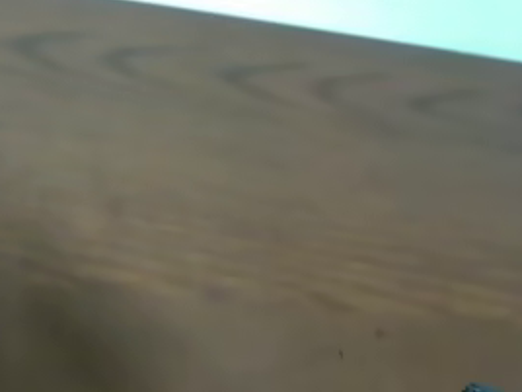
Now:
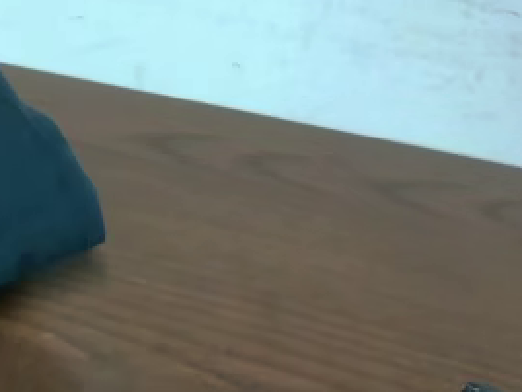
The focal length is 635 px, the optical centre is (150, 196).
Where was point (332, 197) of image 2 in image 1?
[182, 91]
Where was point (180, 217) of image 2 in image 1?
[44, 131]
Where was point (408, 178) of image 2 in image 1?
[254, 60]
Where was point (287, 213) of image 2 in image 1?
[140, 114]
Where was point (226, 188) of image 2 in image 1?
[87, 92]
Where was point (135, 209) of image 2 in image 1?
[4, 127]
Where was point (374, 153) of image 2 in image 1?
[229, 33]
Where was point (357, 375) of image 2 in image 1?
[179, 266]
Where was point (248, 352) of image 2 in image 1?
[95, 256]
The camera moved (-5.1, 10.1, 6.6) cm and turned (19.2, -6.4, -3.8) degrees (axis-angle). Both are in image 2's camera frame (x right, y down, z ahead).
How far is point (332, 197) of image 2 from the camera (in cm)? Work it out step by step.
Same point in image 1: (182, 91)
Lens distortion: small
Corrected for the turn = (182, 91) rotated by (-19.2, 6.4, 3.8) degrees = (254, 311)
Disparity in y = 311 - 197 = 114 px
Pixels from centre = 311 - 196 = 115 px
Depth = (focal length × move down - pixels from centre × move ahead) / disparity = (635 × 10.1 - 115 × 6.6) / 114 = (6413.5 - 759) / 114 = 5654.5 / 114 = 49.6 cm
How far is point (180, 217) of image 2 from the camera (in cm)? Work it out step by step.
Same point in image 1: (44, 131)
Lens distortion: small
Corrected for the turn = (44, 131) rotated by (-19.2, 6.4, 3.8) degrees = (112, 342)
Disparity in y = 342 - 217 = 125 px
Pixels from centre = 342 - 196 = 146 px
Depth = (focal length × move down - pixels from centre × move ahead) / disparity = (635 × 10.1 - 146 × 6.6) / 125 = (6413.5 - 963.6) / 125 = 5449.9 / 125 = 43.6 cm
